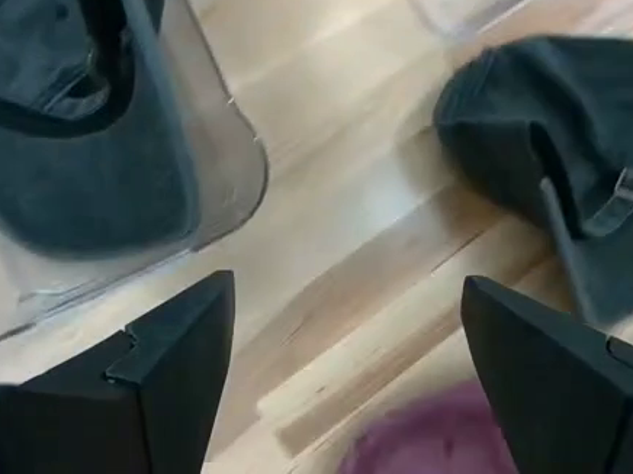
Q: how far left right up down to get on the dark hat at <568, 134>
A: 5.9 in to the right and 0.1 in up, then it's aligned.
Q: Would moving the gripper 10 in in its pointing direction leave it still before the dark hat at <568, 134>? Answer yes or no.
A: No
